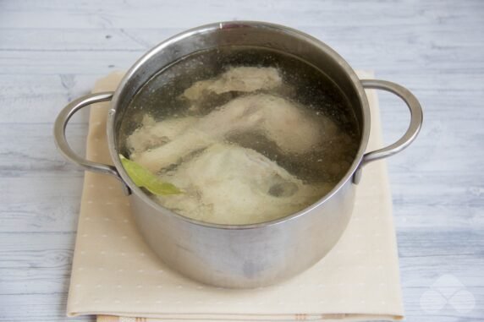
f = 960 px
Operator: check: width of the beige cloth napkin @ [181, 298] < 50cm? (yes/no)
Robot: Yes
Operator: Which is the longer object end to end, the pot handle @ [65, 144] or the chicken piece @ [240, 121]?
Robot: It's the chicken piece.
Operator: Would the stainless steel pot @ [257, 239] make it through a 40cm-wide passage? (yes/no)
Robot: Yes
